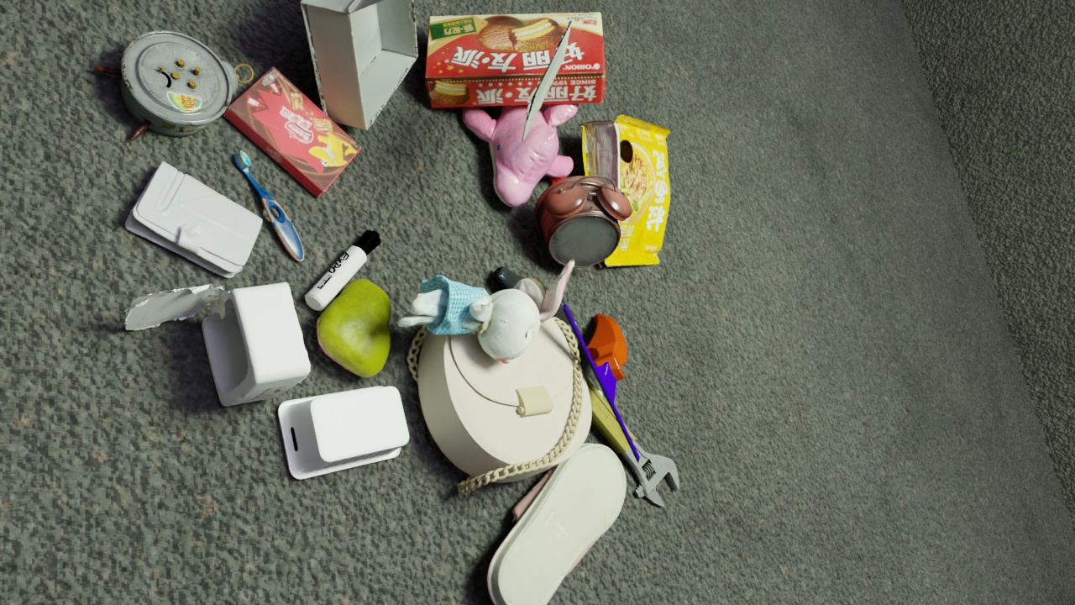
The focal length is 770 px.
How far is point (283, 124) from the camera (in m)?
0.872
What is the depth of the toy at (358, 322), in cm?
84.4
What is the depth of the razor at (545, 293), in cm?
102.6
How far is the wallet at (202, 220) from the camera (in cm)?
77.2
